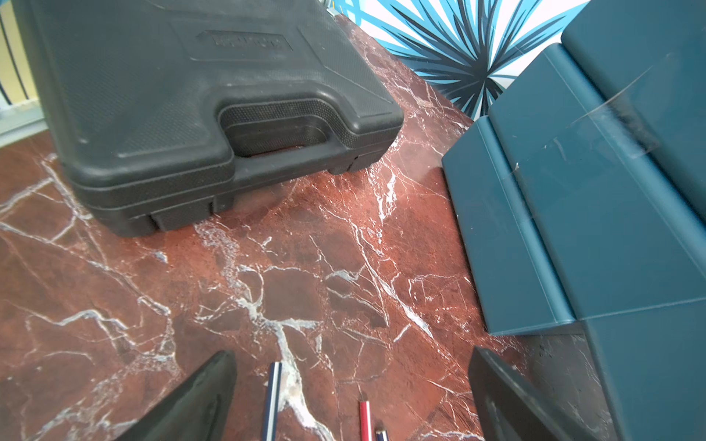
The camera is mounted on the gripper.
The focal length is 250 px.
gap between jaw tips and the red pencil seen at (x=364, y=408)? In centimeters, please. Say it as you would aloud.
Answer: nine centimetres
